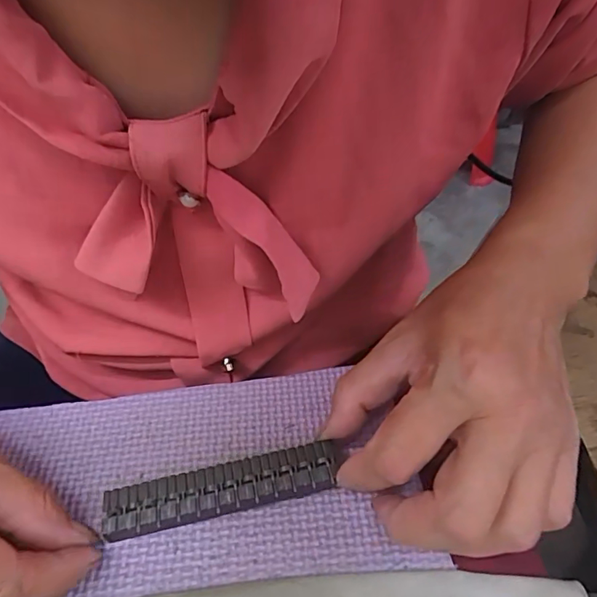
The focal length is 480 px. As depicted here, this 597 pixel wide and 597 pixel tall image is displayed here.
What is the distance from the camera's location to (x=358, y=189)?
225 mm

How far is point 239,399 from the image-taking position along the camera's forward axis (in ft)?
0.922

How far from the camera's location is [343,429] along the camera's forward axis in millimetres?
207

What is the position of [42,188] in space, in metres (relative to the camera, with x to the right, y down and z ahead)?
(-0.116, -0.050, 0.219)

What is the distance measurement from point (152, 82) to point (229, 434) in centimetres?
17.8

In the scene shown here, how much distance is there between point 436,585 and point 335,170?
173 mm

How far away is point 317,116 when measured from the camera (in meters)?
0.196

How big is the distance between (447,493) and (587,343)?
0.418ft

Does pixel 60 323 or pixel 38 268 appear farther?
pixel 60 323

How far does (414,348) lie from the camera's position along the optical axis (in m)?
0.195

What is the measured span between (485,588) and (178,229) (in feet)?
0.657

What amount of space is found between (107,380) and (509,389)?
0.257m

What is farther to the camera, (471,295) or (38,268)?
(38,268)

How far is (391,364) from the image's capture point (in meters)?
0.200

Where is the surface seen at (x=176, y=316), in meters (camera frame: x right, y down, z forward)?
(-0.065, 0.010, 0.259)

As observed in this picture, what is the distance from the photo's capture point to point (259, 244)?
0.681 feet

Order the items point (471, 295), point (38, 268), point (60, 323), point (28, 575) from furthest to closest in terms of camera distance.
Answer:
point (60, 323) → point (38, 268) → point (471, 295) → point (28, 575)

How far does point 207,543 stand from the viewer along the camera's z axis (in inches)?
7.70

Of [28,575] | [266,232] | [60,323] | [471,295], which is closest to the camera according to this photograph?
[28,575]

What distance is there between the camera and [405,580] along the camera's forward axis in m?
0.183

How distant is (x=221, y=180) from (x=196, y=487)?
129 millimetres

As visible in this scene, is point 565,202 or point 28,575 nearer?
point 28,575

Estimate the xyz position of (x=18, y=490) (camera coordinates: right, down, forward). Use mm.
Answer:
(-103, 71, 177)
